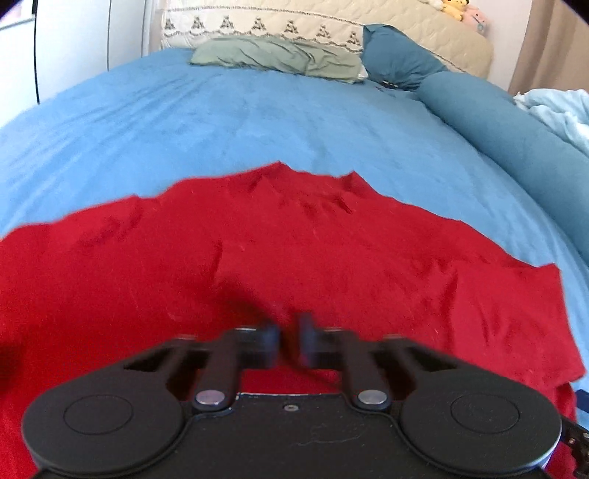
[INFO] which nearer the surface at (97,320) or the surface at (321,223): The surface at (97,320).
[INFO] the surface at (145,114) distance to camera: 0.357 meters.
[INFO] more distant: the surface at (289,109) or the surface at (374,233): The surface at (289,109).
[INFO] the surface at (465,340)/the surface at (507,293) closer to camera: The surface at (465,340).
